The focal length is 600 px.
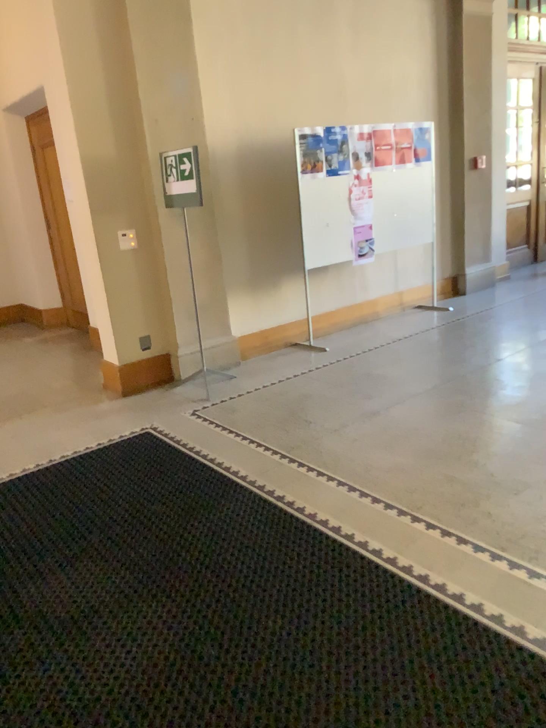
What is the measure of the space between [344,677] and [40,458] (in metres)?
2.55

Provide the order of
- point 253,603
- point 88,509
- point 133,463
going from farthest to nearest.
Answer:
1. point 133,463
2. point 88,509
3. point 253,603

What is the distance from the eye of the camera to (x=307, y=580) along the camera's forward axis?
2410 millimetres

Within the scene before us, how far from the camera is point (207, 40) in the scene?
4797mm

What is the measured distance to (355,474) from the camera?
3.20 m

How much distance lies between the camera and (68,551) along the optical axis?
276 cm

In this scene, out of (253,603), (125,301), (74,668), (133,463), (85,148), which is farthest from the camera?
(125,301)

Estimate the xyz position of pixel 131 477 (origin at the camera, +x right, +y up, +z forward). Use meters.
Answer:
(-0.80, -0.69, 3.43)

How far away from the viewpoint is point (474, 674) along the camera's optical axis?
188cm

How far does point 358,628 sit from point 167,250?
3.41 m

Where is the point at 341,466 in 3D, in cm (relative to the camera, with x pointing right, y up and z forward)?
(38, -61, 332)

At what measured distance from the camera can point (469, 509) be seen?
9.08 ft

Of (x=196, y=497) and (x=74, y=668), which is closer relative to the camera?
(x=74, y=668)

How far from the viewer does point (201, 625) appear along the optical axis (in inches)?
87.2

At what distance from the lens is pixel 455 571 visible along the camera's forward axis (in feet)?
7.74

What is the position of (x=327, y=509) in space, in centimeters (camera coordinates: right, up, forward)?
(27, -73, 290)

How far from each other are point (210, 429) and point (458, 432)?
1.57 meters

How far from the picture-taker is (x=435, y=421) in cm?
376

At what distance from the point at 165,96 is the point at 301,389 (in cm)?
244

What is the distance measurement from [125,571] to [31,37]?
13.4 ft

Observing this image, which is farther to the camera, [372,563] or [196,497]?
[196,497]

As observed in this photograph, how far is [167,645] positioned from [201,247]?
135 inches

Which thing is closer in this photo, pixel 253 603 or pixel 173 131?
pixel 253 603
